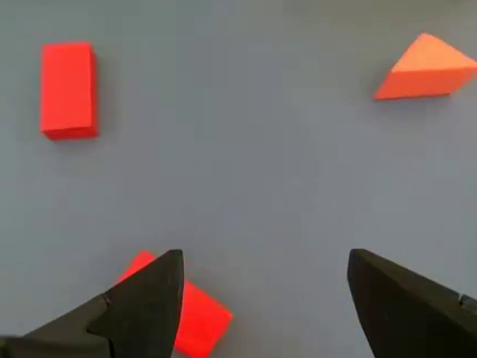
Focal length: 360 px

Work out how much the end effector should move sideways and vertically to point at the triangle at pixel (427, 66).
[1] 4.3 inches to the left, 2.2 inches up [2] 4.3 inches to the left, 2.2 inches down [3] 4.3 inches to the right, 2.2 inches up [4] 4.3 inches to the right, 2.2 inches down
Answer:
[3]
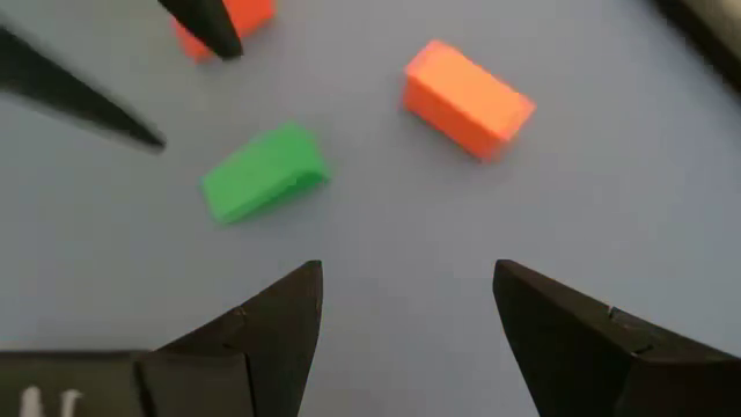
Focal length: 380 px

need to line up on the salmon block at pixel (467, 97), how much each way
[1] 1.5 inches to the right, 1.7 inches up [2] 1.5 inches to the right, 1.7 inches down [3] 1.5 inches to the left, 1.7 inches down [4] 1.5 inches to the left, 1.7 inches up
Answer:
[1]
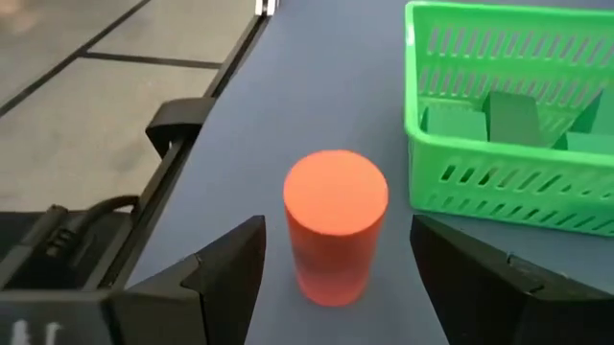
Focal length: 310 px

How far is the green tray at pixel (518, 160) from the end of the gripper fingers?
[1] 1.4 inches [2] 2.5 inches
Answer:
[2]
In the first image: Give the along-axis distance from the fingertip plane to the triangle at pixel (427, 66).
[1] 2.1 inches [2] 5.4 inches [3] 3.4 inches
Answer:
[2]
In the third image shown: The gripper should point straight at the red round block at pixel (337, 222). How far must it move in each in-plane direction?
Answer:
0.1 inches to the left, 0.6 inches up
